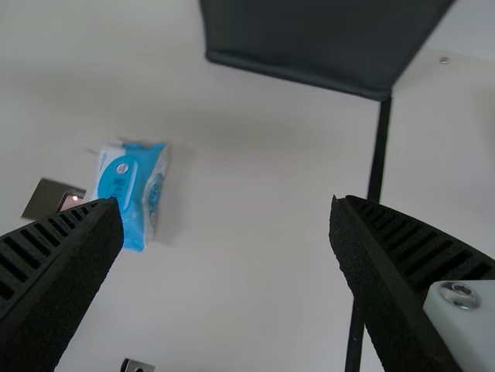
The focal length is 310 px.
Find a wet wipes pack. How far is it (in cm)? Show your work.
Position in the image: (131, 173)
Edges: (96, 185), (158, 198)
Size in pixels = sqrt((158 - 96)^2 + (198 - 185)^2) = 63 px
Physical size: about 7.7 cm
Depth = focal length * physical size / size in pixels = 310 * 7.7 / 63 = 37.9 cm
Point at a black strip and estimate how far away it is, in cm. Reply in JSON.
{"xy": [356, 331], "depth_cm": 37.5}
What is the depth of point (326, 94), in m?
0.480
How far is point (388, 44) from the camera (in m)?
0.390
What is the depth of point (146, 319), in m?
0.374
